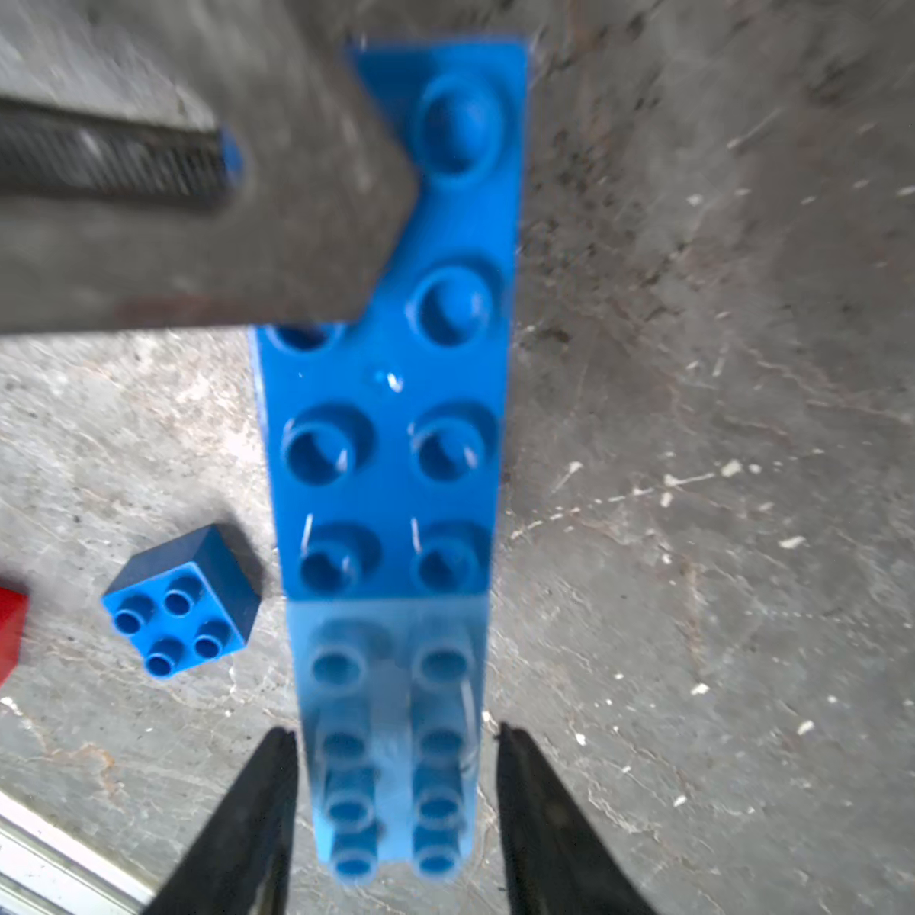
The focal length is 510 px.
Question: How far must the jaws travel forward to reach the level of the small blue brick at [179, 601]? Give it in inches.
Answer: Close to 2.0 inches.

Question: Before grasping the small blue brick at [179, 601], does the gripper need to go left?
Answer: Yes.

